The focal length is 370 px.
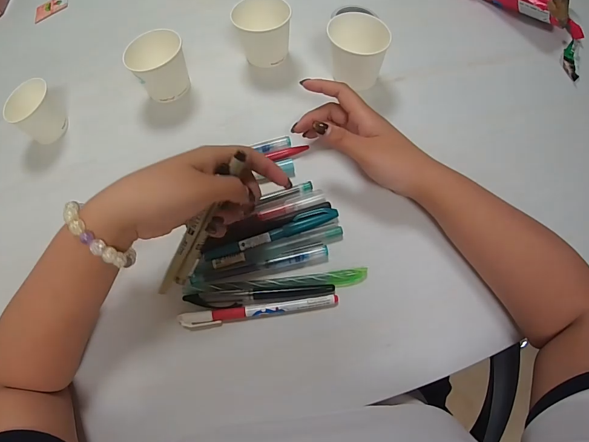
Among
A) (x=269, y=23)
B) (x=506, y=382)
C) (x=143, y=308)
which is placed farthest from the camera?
(x=506, y=382)

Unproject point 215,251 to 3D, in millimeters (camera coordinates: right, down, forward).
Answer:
(-73, 28, 338)

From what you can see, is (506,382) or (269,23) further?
(506,382)

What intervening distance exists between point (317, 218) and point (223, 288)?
109 millimetres

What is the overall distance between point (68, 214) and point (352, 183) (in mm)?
262

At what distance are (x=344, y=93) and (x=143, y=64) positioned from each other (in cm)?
22.1

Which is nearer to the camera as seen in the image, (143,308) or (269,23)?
(143,308)

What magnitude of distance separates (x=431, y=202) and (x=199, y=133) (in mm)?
255

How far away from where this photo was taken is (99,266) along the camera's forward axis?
0.256m

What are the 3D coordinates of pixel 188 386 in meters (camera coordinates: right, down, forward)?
(-0.087, 0.146, 0.294)

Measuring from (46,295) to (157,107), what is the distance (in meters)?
0.262

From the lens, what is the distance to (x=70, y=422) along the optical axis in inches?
10.16

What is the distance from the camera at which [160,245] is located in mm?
357

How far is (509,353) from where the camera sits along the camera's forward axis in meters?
0.436

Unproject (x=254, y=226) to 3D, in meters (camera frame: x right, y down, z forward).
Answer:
(-0.038, 0.005, 0.348)

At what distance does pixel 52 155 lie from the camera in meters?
0.389

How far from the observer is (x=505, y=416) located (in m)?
0.433

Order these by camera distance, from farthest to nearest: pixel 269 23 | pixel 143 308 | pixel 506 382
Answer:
pixel 506 382 → pixel 269 23 → pixel 143 308

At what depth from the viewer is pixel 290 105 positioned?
0.416 metres

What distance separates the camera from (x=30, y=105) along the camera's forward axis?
13.26 inches

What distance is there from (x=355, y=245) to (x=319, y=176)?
7.8 cm

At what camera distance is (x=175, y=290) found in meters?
0.331
